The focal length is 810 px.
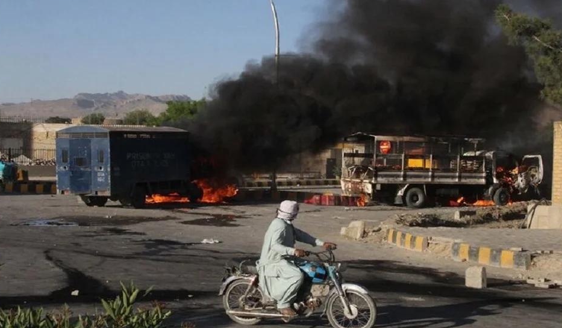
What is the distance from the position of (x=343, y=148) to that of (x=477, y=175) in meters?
4.75

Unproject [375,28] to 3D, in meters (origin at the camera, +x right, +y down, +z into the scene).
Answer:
(3.70, -5.28, 31.78)

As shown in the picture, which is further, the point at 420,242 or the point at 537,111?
the point at 537,111

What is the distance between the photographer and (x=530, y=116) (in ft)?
106

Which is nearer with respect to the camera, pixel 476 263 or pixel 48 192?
pixel 476 263

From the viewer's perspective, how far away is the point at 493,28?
31.3 metres

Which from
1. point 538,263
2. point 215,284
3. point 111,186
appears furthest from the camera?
point 111,186

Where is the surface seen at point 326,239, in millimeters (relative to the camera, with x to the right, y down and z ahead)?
(1001, 1652, 17800)

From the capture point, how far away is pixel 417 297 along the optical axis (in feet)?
34.6

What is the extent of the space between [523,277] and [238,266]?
5939 mm

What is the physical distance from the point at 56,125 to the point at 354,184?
147 feet

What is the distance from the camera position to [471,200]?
2873cm

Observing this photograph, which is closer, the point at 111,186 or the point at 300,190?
the point at 111,186

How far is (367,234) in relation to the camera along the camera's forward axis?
58.7 feet

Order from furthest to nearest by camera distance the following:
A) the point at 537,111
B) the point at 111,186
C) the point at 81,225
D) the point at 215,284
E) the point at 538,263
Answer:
the point at 537,111
the point at 111,186
the point at 81,225
the point at 538,263
the point at 215,284

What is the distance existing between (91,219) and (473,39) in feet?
56.7

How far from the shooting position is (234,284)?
28.3 feet

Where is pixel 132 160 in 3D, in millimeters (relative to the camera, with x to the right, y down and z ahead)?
(-4541, -102, 25067)

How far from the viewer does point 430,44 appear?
31864 mm

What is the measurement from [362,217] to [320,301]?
15.3m

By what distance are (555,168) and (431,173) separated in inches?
355

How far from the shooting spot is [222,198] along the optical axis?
94.7ft

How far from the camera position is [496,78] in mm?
31138
